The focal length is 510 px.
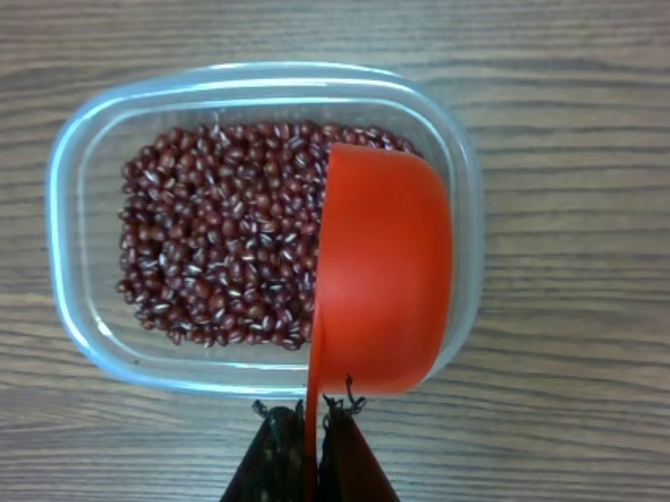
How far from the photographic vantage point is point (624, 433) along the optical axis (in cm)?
25.2

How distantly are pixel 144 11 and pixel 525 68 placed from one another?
186 mm

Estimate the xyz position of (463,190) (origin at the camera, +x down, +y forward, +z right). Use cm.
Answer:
(-2.1, 17.7, 4.4)

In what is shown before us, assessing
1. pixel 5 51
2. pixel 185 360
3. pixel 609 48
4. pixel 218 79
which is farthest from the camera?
pixel 5 51

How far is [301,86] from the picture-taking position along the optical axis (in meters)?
0.178

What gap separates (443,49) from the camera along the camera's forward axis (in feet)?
0.787

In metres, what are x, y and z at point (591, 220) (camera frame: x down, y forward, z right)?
(-0.015, 0.243, 0.121)

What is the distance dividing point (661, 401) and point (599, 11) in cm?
18.6

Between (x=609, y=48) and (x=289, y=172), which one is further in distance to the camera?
(x=609, y=48)

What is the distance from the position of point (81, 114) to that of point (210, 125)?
0.049m

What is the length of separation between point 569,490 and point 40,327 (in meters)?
0.288

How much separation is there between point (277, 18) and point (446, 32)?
0.264 ft

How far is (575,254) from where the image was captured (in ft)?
0.804

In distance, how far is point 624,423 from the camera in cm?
25.2

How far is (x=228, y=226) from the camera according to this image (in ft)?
0.676

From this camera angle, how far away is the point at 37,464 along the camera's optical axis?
0.283m

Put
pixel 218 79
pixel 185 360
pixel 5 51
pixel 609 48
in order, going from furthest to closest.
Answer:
pixel 5 51
pixel 609 48
pixel 185 360
pixel 218 79

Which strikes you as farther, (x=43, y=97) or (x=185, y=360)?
(x=43, y=97)

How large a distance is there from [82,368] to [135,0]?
193mm

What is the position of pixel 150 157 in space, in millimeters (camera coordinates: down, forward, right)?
(-38, 204, -74)

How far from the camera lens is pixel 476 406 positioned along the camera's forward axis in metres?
0.257

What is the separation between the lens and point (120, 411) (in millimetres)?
275

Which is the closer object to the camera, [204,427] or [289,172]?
[289,172]
